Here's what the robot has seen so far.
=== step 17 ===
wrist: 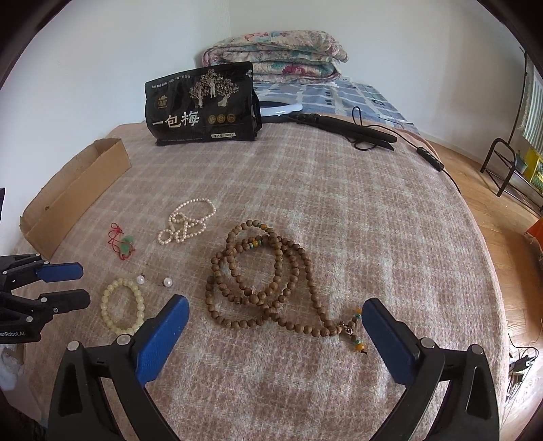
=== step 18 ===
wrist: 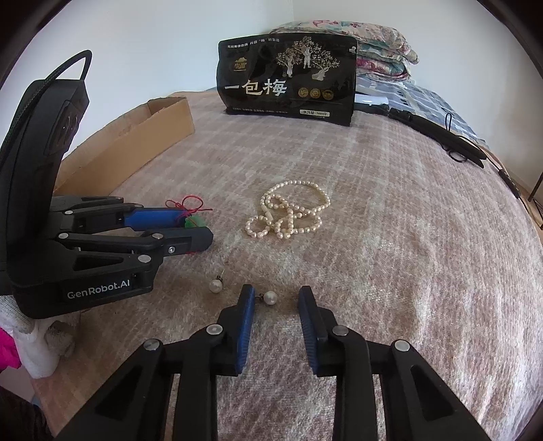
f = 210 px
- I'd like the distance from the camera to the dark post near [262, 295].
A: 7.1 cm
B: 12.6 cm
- B
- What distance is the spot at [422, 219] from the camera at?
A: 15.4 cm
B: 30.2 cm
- A
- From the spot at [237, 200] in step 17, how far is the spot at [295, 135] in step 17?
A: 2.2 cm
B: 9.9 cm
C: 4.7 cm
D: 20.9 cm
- D
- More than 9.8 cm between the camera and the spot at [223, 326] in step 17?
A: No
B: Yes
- B
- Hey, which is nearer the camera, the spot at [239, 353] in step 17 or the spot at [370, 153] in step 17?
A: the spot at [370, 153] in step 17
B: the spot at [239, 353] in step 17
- B
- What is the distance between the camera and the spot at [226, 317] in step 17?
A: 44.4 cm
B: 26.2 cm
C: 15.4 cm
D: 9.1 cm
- C
